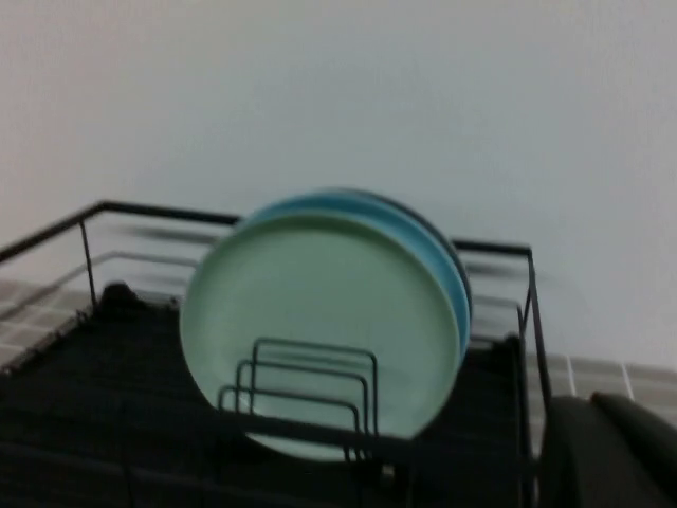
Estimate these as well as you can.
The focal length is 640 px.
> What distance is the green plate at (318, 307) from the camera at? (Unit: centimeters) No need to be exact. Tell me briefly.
The green plate at (318, 307) has a depth from the camera of 42 centimeters.
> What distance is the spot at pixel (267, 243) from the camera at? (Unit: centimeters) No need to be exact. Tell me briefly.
The spot at pixel (267, 243) has a depth from the camera of 41 centimeters.
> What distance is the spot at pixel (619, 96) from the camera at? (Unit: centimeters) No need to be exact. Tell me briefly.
The spot at pixel (619, 96) has a depth from the camera of 49 centimeters.
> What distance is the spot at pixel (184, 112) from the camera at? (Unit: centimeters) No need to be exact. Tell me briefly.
The spot at pixel (184, 112) has a depth from the camera of 56 centimeters.
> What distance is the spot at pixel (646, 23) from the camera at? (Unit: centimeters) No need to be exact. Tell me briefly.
The spot at pixel (646, 23) has a depth from the camera of 46 centimeters.
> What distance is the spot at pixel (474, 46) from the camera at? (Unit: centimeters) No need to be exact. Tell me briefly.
The spot at pixel (474, 46) has a depth from the camera of 49 centimeters.
